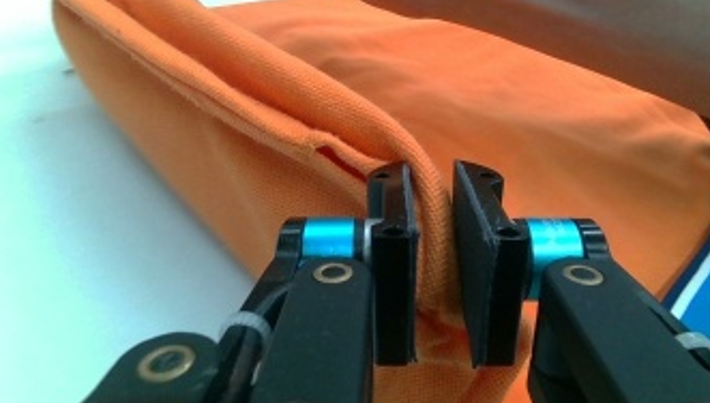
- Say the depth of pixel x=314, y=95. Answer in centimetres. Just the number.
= 12.0
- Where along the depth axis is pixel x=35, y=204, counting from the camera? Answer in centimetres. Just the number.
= 18.6
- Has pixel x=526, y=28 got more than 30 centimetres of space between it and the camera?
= No
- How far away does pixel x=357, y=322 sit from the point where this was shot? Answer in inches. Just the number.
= 2.4
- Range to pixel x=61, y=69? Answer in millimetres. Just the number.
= 255
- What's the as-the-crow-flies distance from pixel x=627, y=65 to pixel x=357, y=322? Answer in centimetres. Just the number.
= 18.8
